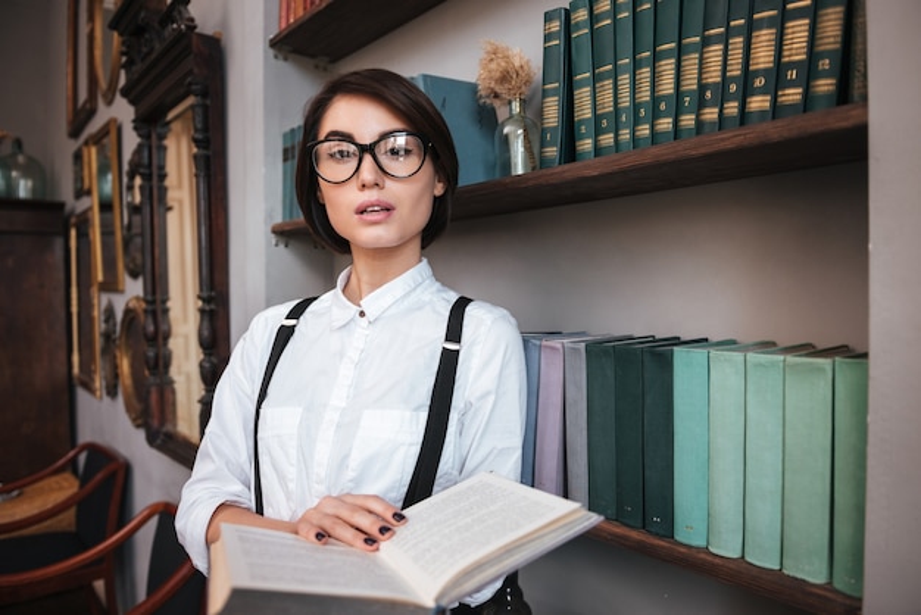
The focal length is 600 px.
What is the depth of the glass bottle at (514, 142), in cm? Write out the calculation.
Opposite edges: (513, 99), (520, 174)
Actual span: about 13.6 cm
Apparent span = sqrt((520 - 513)^2 + (174 - 99)^2) = 75 px
Distance from the camera = focal length * actual span / apparent span = 600 * 13.6 / 75 = 108.8 cm
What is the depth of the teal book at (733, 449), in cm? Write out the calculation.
Opposite edges: (743, 345), (710, 551)
Actual span: about 27.1 cm
Apparent span = sqrt((743 - 710)^2 + (551 - 345)^2) = 209 px
Distance from the camera = focal length * actual span / apparent span = 600 * 27.1 / 209 = 77.8 cm
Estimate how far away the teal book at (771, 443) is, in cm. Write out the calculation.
Opposite edges: (782, 346), (750, 563)
Actual span: about 27.1 cm
Apparent span = sqrt((782 - 750)^2 + (563 - 346)^2) = 219 px
Distance from the camera = focal length * actual span / apparent span = 600 * 27.1 / 219 = 74.2 cm
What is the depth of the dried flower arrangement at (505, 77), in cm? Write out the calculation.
Opposite edges: (494, 40), (494, 106)
Actual span: about 11.8 cm
Apparent span = 106 - 40 = 66 px
Distance from the camera = focal length * actual span / apparent span = 600 * 11.8 / 66 = 107.3 cm
